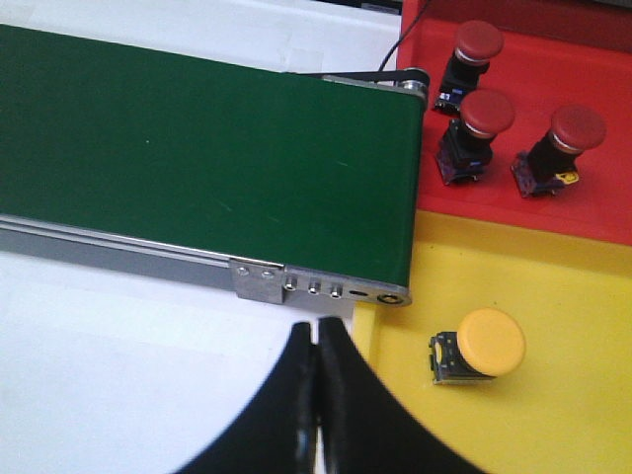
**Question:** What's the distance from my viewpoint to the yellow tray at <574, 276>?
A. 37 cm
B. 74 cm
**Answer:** A.

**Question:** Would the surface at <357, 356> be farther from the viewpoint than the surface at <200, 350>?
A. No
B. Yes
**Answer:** A.

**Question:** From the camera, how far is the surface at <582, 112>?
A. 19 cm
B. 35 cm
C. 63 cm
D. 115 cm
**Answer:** B.

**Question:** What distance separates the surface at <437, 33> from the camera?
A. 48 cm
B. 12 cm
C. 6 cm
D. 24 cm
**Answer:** A.

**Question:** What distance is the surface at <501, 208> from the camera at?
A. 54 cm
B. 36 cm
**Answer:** B.

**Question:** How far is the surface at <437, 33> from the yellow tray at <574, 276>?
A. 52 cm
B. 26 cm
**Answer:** B.

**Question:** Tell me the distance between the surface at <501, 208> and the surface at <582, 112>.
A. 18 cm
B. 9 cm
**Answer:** B.

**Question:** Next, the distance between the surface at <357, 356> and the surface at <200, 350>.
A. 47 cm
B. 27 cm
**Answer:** B.

